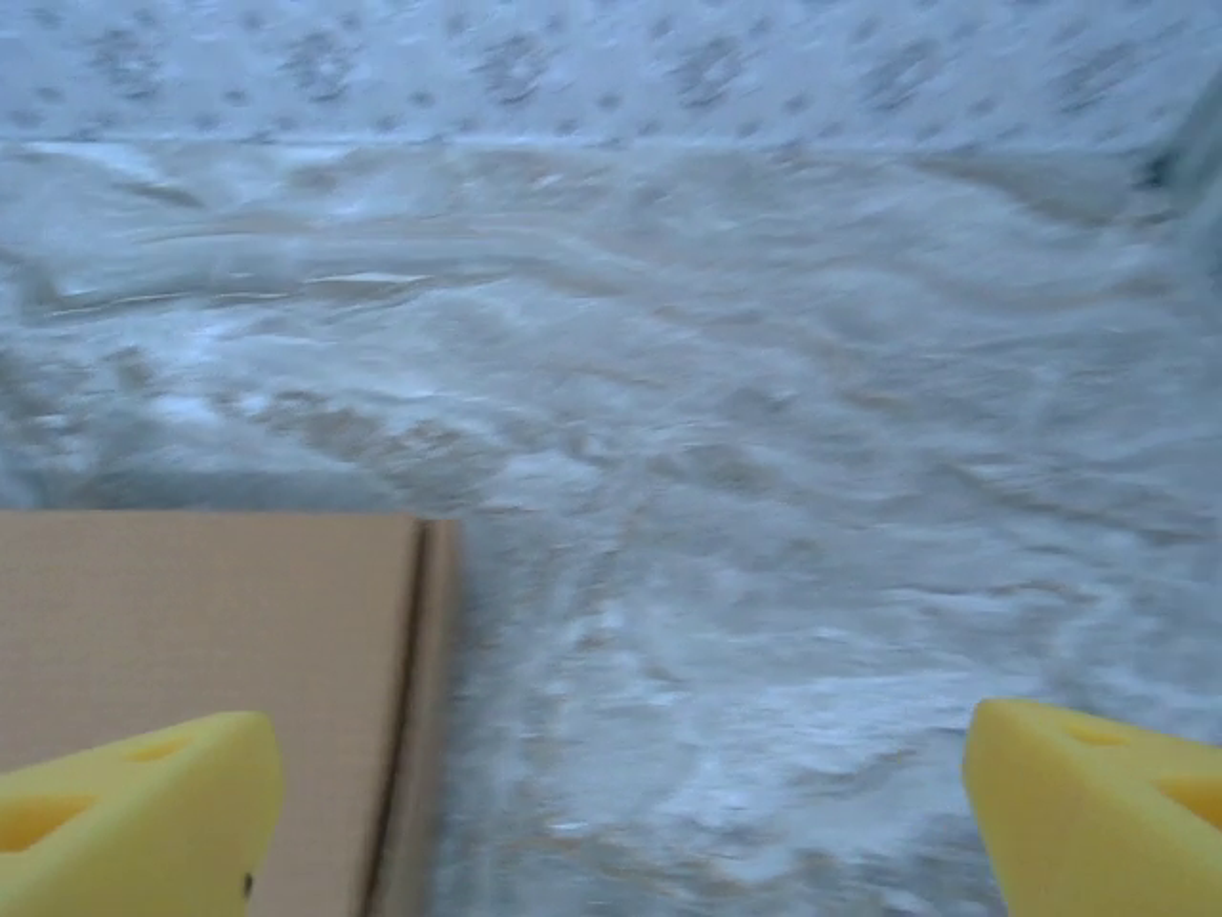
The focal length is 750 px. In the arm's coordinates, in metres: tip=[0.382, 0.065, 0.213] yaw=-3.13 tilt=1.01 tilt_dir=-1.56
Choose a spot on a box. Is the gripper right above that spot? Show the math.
Box: at (146, 621)
Spot straight below the gripper: (624, 863)
Offset right in the picture ≈ -0.157 m
Offset up in the picture ≈ 0.069 m
Picture right, in the arm's axes = (cos(yaw), sin(yaw)) = (cos(-3.13), sin(-3.13)) = (-1.000, -0.012)
Picture up, in the arm's axes = (-sin(yaw), cos(yaw)) = (0.012, -1.000)
Move = offset right × picture right + offset up × picture up = -0.157 × (-1.000, -0.012) + 0.069 × (0.012, -1.000) = (0.158, -0.067) m
Goal = tip + move = (0.382, 0.065) + (0.158, -0.067) = (0.540, -0.002) m
Length of the move = √(0.158² + (-0.067)²) = 0.172 m
Lined up (within 0.02 m)? 0.172 ≥ 0.02, so no
